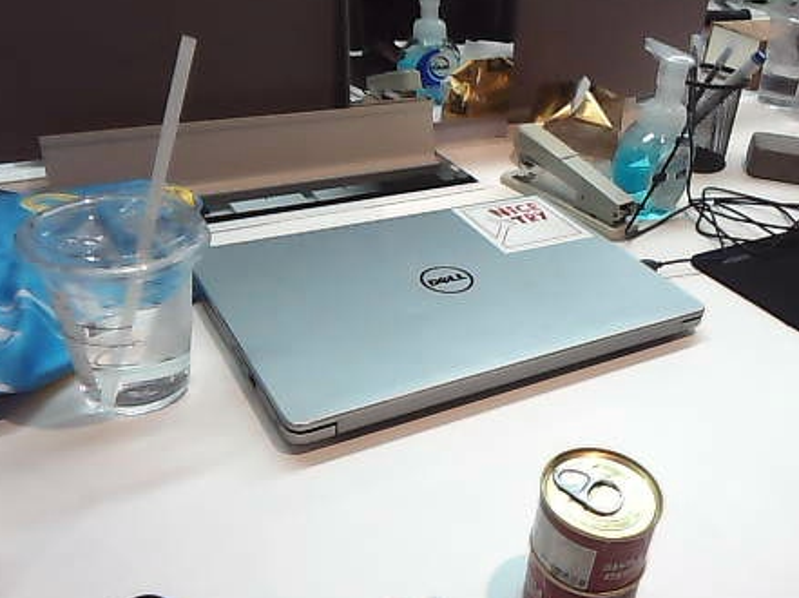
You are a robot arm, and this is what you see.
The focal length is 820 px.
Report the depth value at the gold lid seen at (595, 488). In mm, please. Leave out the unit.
365

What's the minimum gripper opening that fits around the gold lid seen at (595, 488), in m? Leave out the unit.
0.053

